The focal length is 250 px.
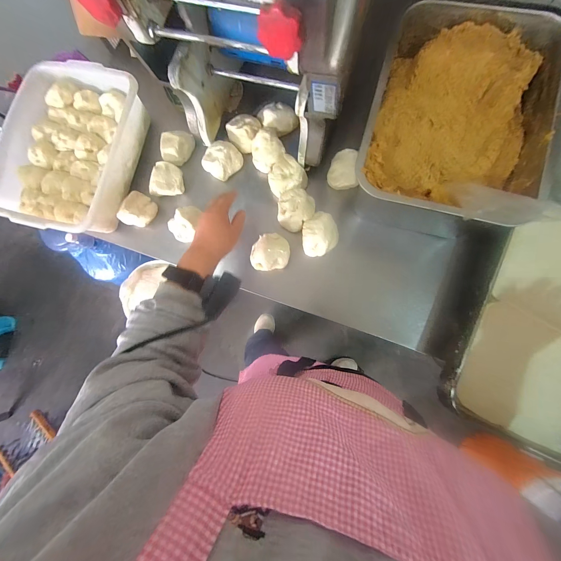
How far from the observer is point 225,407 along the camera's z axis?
0.230 m

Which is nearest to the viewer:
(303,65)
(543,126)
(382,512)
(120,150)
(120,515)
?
(120,515)

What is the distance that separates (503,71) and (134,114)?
66.6 cm

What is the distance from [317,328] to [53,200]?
1099 mm

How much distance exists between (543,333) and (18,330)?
2214 millimetres

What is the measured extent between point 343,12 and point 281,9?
3.16 inches

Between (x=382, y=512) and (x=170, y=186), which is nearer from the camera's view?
(x=382, y=512)

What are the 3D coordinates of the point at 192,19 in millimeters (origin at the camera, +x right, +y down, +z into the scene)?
(-143, -426, 406)

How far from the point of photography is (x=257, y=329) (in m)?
1.245

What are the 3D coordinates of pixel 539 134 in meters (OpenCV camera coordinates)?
(0.381, -0.214, 0.366)

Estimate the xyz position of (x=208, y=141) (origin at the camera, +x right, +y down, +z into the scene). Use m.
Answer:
(-0.154, -0.300, 0.536)

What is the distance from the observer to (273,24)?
8.88 inches

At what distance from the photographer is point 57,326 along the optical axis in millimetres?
1406

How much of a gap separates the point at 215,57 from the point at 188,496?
637 millimetres

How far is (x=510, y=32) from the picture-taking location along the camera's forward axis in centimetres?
39.5

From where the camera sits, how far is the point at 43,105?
21.83 inches

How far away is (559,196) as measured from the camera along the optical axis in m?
0.426

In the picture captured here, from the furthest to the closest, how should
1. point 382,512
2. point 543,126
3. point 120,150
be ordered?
point 120,150, point 543,126, point 382,512

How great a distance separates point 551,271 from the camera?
0.422m

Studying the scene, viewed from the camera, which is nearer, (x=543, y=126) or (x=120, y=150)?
(x=543, y=126)

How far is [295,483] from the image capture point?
167mm

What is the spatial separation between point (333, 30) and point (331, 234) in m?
0.286

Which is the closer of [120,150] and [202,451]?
[202,451]
